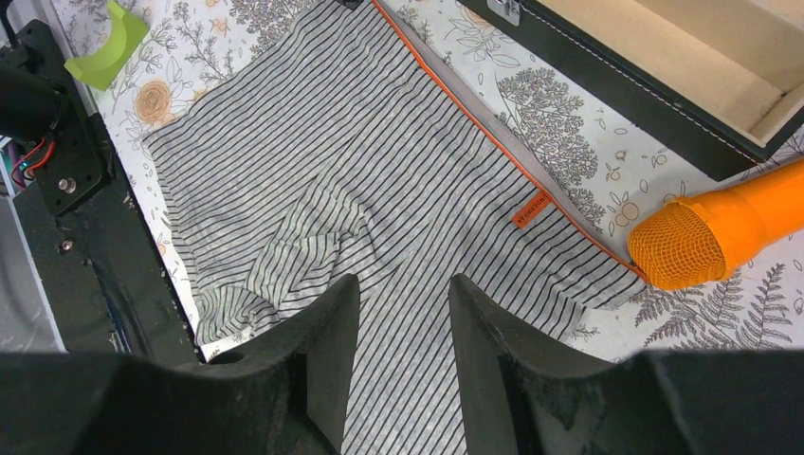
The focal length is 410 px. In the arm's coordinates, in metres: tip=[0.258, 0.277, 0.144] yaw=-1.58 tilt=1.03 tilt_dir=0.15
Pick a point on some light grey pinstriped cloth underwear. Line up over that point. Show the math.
Light grey pinstriped cloth underwear: pixel (333, 174)
Going straight down, the gripper lands at: (458, 284)
Gap right in the picture ≈ -0.093 m
Gap up in the picture ≈ 0.084 m
Picture right, in the arm's axes = (cos(yaw), sin(yaw)) = (cos(-1.58), sin(-1.58)) = (-0.009, -1.000)
Picture up, in the arm's axes = (-sin(yaw), cos(yaw)) = (1.000, -0.009)
Move = gap right × picture right + gap up × picture up = -0.093 × (-0.009, -1.000) + 0.084 × (1.000, -0.009) = (0.085, 0.092) m
Target = tip + move = (0.258, 0.277) + (0.085, 0.092) = (0.343, 0.369) m
Distance to move = √(0.085² + 0.092²) = 0.125 m
Already lined up (within 0.02 m)? 0.125 ≥ 0.02, so no
